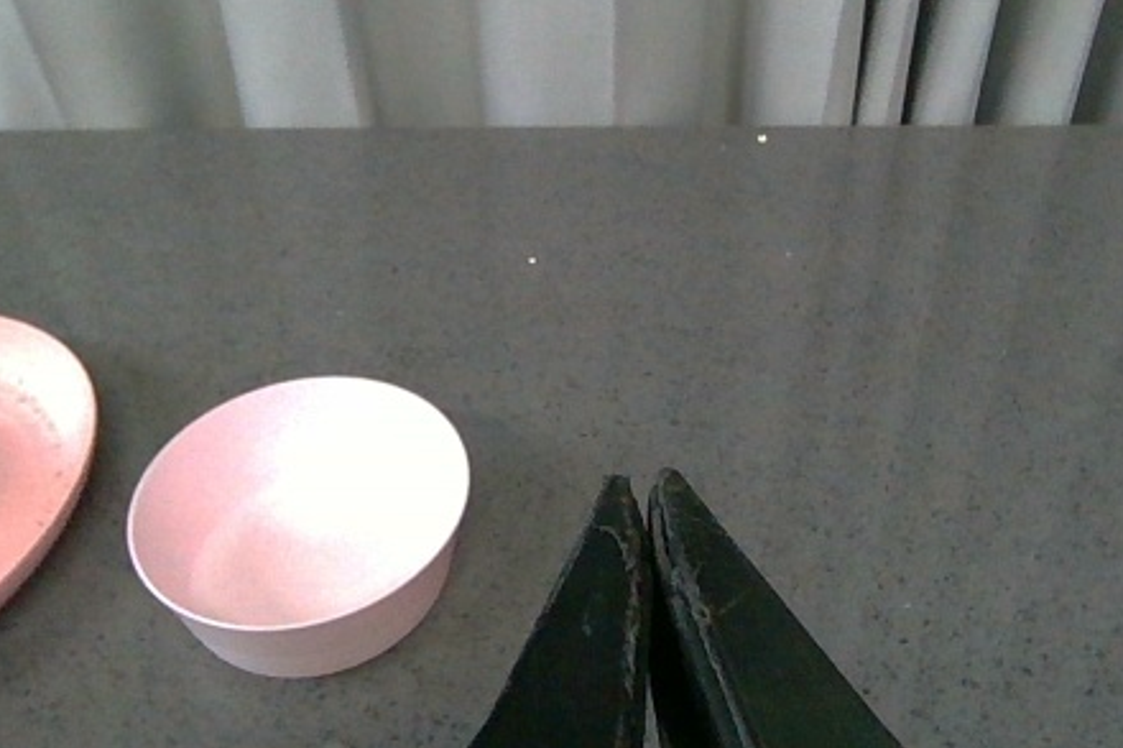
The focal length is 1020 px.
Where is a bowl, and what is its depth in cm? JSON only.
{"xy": [292, 527], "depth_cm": 40.3}
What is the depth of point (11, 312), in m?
0.536
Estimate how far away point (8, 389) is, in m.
0.469
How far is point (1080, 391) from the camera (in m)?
0.473
